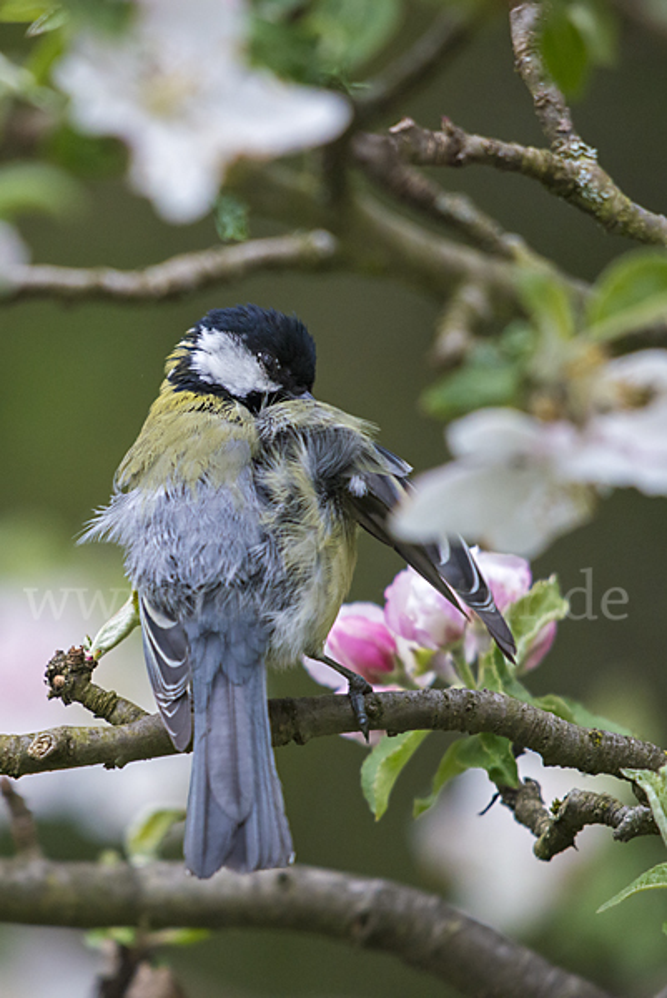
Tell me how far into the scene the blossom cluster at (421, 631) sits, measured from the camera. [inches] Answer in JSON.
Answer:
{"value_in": 13.8}
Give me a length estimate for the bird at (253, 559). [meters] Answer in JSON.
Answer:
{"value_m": 0.135}
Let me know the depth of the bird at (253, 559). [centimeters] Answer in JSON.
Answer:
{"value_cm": 38.3}
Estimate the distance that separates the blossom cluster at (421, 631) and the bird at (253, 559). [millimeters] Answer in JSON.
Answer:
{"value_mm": 53}
